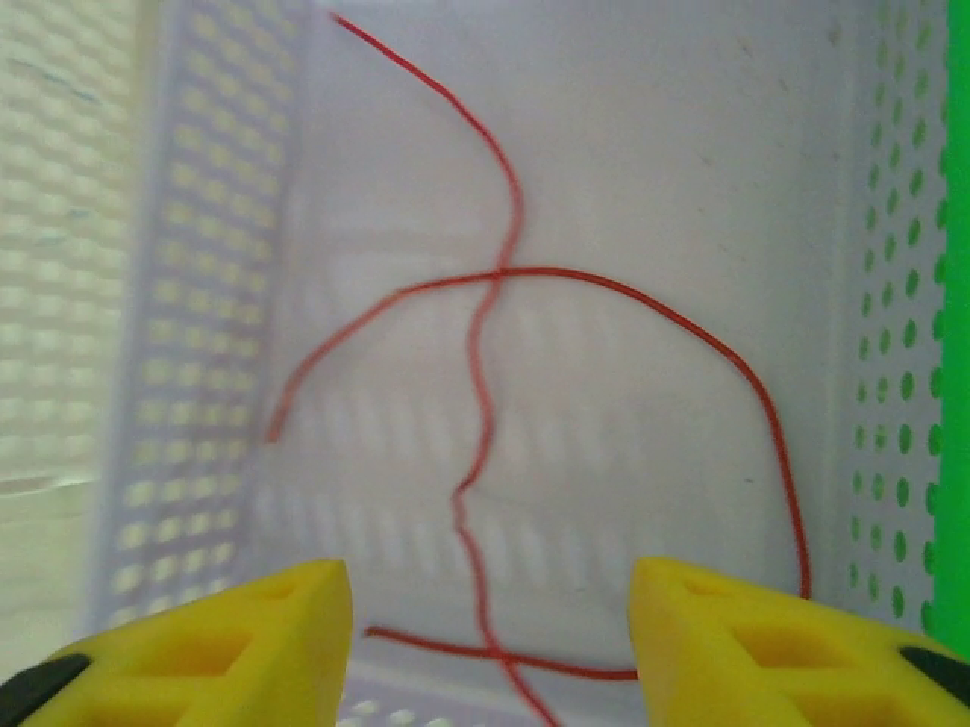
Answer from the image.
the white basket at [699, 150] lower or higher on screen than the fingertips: higher
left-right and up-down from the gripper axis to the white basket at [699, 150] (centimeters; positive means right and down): (8.5, -4.5)
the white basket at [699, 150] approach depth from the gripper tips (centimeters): 18.0
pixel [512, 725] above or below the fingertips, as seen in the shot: below
